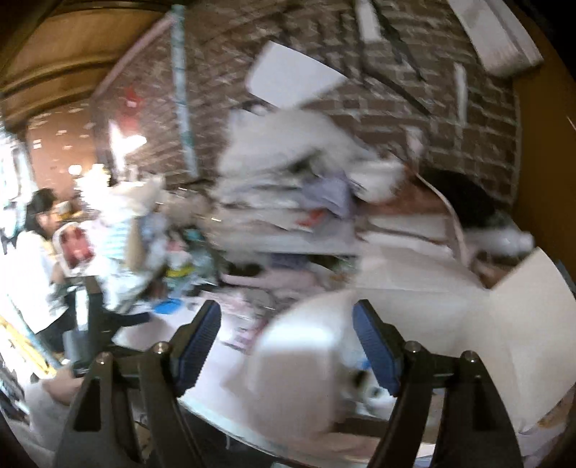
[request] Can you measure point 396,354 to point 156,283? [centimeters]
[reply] I'd say 52.4 centimeters.
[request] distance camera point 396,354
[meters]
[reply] About 0.068 meters.
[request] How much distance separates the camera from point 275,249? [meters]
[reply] Somewhere near 0.428 meters.
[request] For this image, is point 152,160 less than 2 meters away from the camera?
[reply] yep
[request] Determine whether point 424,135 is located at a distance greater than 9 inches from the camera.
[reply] yep
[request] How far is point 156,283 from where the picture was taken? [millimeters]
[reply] About 451 millimeters.
